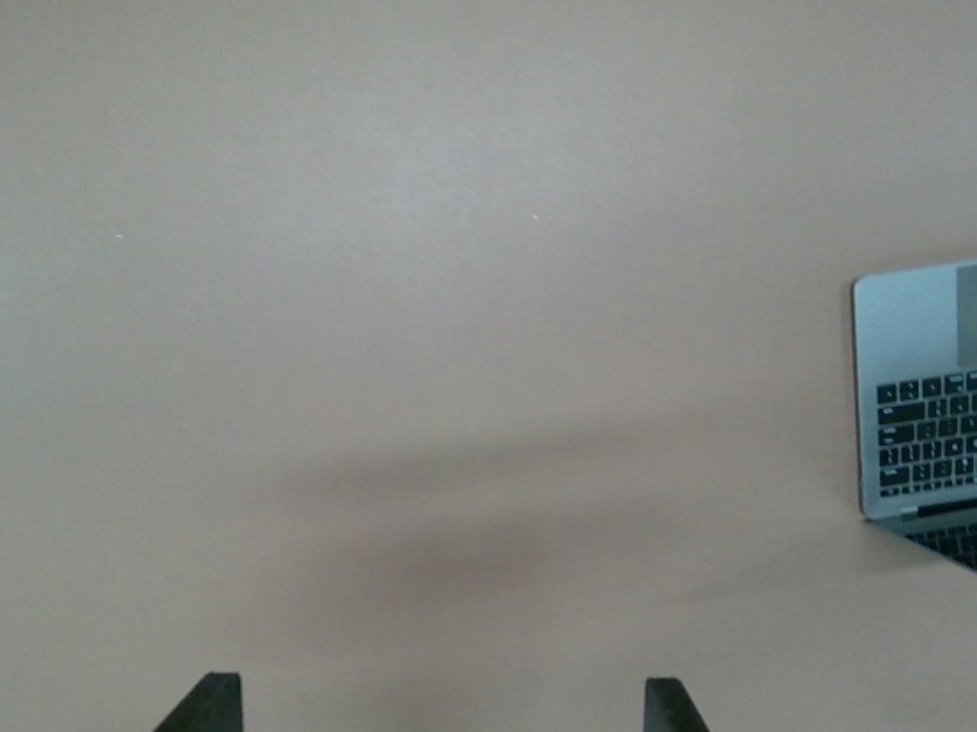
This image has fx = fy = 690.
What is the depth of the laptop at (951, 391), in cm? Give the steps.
Actual size ≈ 24.0 cm
Edge pixels: (951, 264), (951, 557)
Apparent size = 557 - 264 = 293 px
Distance = focal length · actual size / apparent size = 690 · 24.0 / 293 = 56.5 cm
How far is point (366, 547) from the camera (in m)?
0.59
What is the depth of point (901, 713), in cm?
63.9
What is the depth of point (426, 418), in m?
0.57
